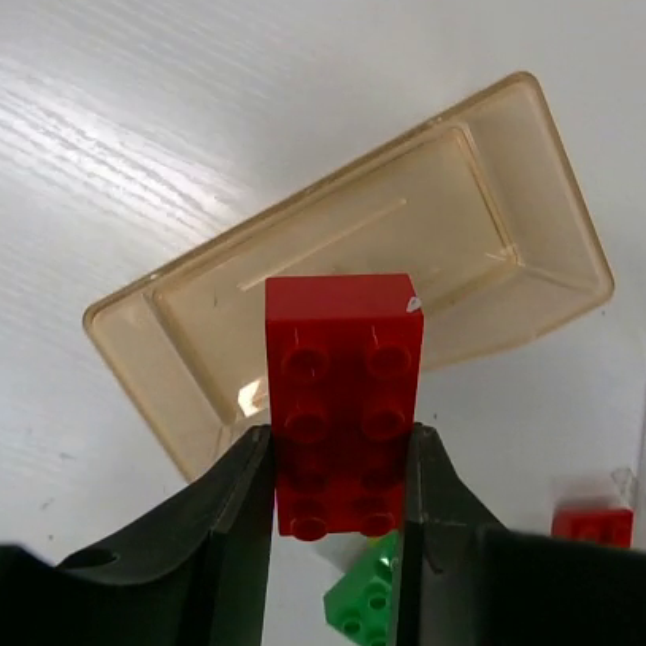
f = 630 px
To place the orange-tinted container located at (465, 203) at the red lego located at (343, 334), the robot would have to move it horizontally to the left in the image.
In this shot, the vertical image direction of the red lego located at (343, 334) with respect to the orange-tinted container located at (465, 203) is down.
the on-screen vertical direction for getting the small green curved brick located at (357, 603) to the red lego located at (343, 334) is up
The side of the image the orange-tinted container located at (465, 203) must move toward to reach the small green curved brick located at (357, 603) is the left.
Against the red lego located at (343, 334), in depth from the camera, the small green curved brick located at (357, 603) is farther.
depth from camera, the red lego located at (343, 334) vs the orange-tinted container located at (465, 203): closer
